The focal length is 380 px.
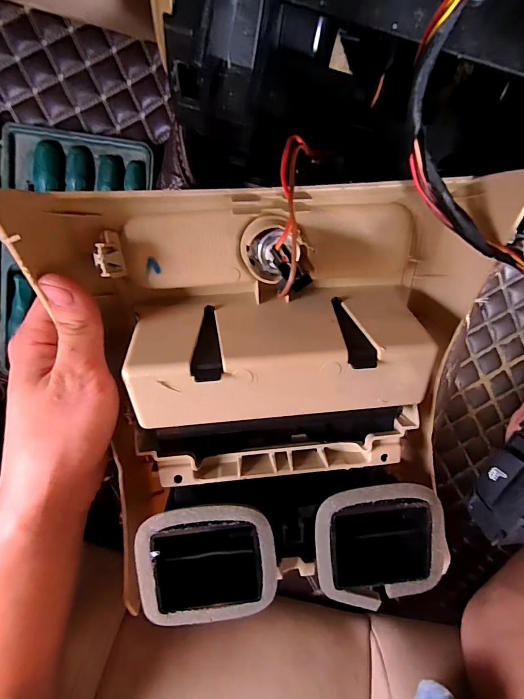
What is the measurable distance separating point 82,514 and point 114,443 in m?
0.06

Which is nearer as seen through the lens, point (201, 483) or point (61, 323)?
point (61, 323)

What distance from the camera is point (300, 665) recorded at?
0.845 feet

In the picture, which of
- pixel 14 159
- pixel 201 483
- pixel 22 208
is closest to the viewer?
pixel 22 208

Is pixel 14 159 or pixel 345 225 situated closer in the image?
pixel 345 225

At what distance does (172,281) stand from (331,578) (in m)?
0.19

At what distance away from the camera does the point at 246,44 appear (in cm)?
19.0

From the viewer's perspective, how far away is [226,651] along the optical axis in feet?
0.86

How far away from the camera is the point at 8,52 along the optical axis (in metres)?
0.50

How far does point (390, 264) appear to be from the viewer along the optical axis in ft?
0.76

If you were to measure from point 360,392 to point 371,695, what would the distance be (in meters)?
0.24

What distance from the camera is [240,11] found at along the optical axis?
0.18m

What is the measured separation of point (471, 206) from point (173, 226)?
0.506 ft

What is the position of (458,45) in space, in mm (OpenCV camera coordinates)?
(90, -134, 184)

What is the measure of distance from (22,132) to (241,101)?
406mm

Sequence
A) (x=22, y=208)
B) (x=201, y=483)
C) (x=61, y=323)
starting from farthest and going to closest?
(x=201, y=483)
(x=61, y=323)
(x=22, y=208)

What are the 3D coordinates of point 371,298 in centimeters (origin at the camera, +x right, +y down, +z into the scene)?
(6.9, -2.8, 23.8)

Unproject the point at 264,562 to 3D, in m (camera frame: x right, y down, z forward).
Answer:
(0.002, 0.123, 0.204)

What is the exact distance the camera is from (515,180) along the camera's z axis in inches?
6.86

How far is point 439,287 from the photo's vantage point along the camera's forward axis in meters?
0.24

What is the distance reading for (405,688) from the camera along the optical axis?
24.2 centimetres

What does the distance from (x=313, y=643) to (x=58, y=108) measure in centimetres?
62.3

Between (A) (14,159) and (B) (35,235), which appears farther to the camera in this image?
(A) (14,159)
